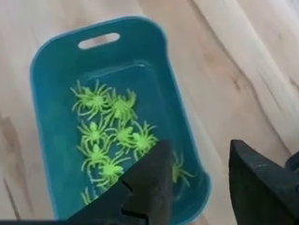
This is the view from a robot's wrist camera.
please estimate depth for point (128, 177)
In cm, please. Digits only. 7.8
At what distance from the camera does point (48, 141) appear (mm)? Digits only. 224
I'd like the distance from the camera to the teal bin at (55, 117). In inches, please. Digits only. 9.8
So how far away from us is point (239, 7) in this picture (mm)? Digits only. 293
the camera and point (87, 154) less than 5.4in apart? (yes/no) No
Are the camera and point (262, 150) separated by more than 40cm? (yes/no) No
